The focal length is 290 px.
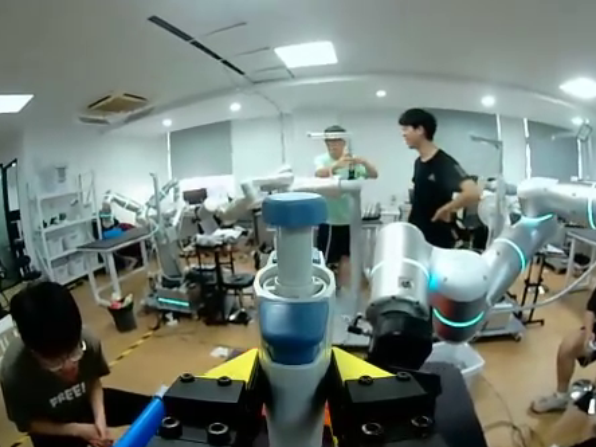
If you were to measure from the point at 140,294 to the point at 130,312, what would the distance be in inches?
37.24

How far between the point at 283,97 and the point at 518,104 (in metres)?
3.942

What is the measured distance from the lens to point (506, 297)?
1829mm

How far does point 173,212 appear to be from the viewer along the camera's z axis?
3.171 m

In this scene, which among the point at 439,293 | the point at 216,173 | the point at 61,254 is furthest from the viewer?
the point at 216,173

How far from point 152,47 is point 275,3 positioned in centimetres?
120.8

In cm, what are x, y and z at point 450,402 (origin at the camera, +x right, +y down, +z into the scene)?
(37.8, 42.8, 52.2)

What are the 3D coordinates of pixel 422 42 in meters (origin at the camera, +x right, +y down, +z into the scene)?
(1.246, -1.850, 2.251)

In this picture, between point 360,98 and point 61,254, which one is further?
point 360,98

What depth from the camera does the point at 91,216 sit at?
383.7 centimetres

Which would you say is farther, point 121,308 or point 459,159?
point 459,159

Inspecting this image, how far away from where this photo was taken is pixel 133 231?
323.5 cm

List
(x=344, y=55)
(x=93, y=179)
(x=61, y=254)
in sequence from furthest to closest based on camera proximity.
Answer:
1. (x=93, y=179)
2. (x=61, y=254)
3. (x=344, y=55)

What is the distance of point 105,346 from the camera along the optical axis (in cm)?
193.5

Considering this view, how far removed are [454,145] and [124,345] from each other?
5762 millimetres

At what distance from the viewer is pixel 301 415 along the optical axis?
98 mm

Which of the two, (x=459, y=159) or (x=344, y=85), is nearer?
(x=344, y=85)

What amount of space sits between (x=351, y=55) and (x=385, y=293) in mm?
3154

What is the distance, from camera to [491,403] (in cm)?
115.7

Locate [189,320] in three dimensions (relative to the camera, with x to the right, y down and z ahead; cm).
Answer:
(-104.5, 92.4, 250.1)

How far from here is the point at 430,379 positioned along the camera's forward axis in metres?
0.288

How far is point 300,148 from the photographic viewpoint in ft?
17.210

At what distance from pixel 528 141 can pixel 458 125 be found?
1.719 meters
